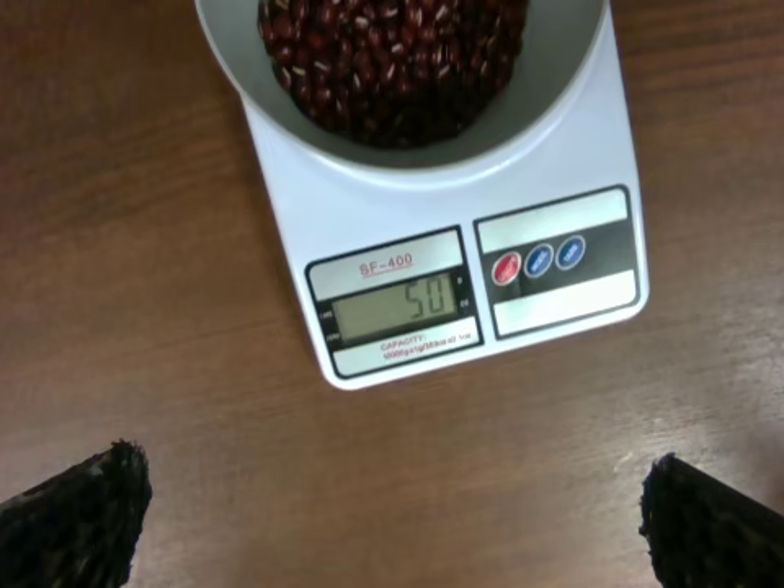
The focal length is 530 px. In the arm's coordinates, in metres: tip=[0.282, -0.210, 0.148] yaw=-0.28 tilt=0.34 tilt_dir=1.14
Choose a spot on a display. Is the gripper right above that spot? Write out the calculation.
Display: pixel (417, 301)
Where the gripper would land: (386, 333)
Offset right in the image ≈ 0.014 m
Offset up in the image ≈ 0.014 m
Image right, in the arm's axes = (cos(yaw), sin(yaw)) = (cos(-0.28), sin(-0.28)) = (0.961, -0.276)
Image up, in the arm's axes = (-sin(yaw), cos(yaw)) = (0.276, 0.961)
Move = offset right × image right + offset up × image up = 0.014 × (0.961, -0.276) + 0.014 × (0.276, 0.961) = (0.017, 0.010) m
Target = tip + move = (0.282, -0.210) + (0.017, 0.010) = (0.299, -0.200) m
Distance to move = √(0.017² + 0.010²) = 0.01972 m
Lined up (within 0.02 m)? 0.01972 < 0.02, so yes
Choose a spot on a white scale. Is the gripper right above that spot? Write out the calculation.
White scale: pixel (449, 275)
Where the gripper would land: (386, 333)
Offset right in the image ≈ 0.027 m
Offset up in the image ≈ 0.026 m
Image right, in the arm's axes = (cos(yaw), sin(yaw)) = (cos(-0.28), sin(-0.28)) = (0.961, -0.276)
Image up, in the arm's axes = (-sin(yaw), cos(yaw)) = (0.276, 0.961)
Move = offset right × image right + offset up × image up = 0.027 × (0.961, -0.276) + 0.026 × (0.276, 0.961) = (0.033, 0.018) m
Target = tip + move = (0.282, -0.210) + (0.033, 0.018) = (0.315, -0.192) m
Distance to move = √(0.033² + 0.018²) = 0.038 m
Lined up (within 0.02 m)? 0.038 ≥ 0.02, so no
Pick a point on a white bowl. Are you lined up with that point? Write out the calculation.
White bowl: pixel (523, 113)
Where the gripper would land: (386, 333)
Offset right in the image ≈ 0.042 m
Offset up in the image ≈ 0.083 m
Image right, in the arm's axes = (cos(yaw), sin(yaw)) = (cos(-0.28), sin(-0.28)) = (0.961, -0.276)
Image up, in the arm's axes = (-sin(yaw), cos(yaw)) = (0.276, 0.961)
Move = offset right × image right + offset up × image up = 0.042 × (0.961, -0.276) + 0.083 × (0.276, 0.961) = (0.063, 0.068) m
Target = tip + move = (0.282, -0.210) + (0.063, 0.068) = (0.345, -0.142) m
Distance to move = √(0.063² + 0.068²) = 0.093 m
Lined up (within 0.02 m)? 0.093 ≥ 0.02, so no
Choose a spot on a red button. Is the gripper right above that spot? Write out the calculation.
Red button: pixel (508, 263)
Where the gripper would land: (386, 333)
Offset right in the image ≈ 0.053 m
Offset up in the image ≈ 0.031 m
Image right, in the arm's axes = (cos(yaw), sin(yaw)) = (cos(-0.28), sin(-0.28)) = (0.961, -0.276)
Image up, in the arm's axes = (-sin(yaw), cos(yaw)) = (0.276, 0.961)
Move = offset right × image right + offset up × image up = 0.053 × (0.961, -0.276) + 0.031 × (0.276, 0.961) = (0.059, 0.015) m
Target = tip + move = (0.282, -0.210) + (0.059, 0.015) = (0.341, -0.195) m
Distance to move = √(0.059² + 0.015²) = 0.061 m
Lined up (within 0.02 m)? 0.061 ≥ 0.02, so no
